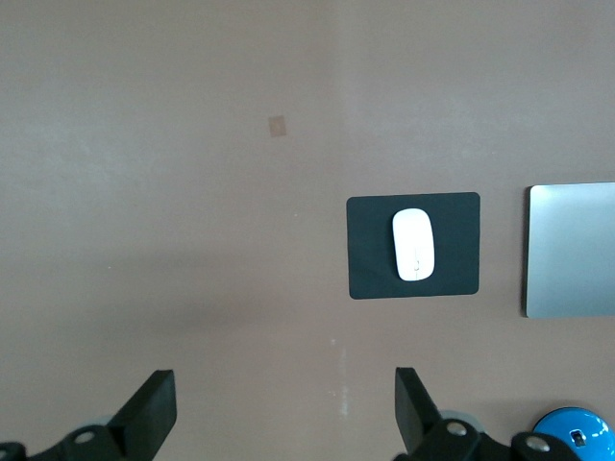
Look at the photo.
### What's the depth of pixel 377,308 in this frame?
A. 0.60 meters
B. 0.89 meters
A

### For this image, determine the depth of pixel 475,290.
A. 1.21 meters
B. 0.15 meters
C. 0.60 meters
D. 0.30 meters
C

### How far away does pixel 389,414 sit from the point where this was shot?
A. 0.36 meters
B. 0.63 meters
B

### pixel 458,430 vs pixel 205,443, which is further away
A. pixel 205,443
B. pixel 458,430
A

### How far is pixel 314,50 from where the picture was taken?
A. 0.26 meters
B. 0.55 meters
B

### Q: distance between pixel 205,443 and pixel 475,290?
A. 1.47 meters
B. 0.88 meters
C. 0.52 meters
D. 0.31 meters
C

